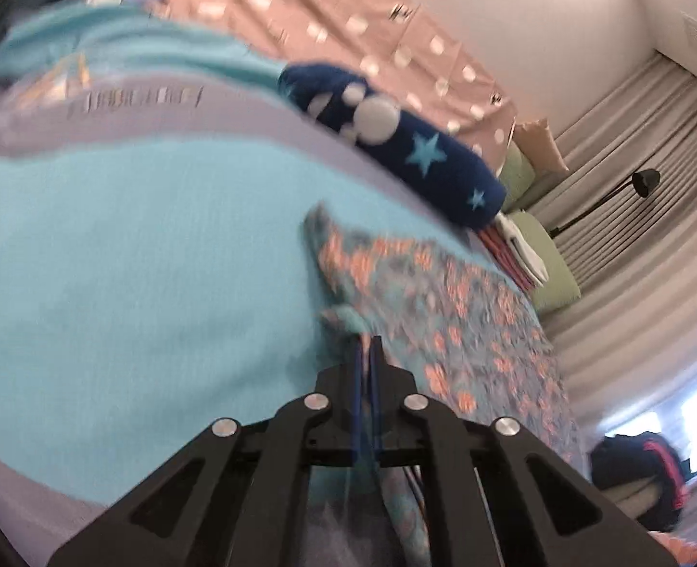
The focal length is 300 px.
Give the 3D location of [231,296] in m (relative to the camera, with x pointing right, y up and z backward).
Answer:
(-0.058, -0.007, -0.137)

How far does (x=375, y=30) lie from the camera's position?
70.6 centimetres

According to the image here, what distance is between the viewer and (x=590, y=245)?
1112mm

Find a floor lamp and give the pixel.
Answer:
(646,182)

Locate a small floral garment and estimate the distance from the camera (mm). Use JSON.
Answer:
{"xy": [439, 309], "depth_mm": 225}

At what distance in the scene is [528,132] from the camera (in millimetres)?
1138

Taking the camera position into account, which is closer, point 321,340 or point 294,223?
point 321,340

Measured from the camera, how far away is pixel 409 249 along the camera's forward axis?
24.6cm

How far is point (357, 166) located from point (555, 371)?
1.377ft

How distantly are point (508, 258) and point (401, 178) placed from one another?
27.8 centimetres

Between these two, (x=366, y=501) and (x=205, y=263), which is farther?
(x=205, y=263)

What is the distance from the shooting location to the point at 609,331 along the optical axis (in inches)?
38.89

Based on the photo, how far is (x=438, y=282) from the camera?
244mm

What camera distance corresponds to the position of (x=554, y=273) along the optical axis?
1082 mm

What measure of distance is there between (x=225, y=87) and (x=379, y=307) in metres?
0.307

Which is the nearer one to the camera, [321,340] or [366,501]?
[366,501]

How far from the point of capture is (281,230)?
179 millimetres

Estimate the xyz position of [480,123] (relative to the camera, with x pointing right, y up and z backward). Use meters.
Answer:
(0.555, 0.672, -1.022)

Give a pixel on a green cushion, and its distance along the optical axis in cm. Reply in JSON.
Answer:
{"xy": [550, 261], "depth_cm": 111.9}

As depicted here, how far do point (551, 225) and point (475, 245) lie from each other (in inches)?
52.44
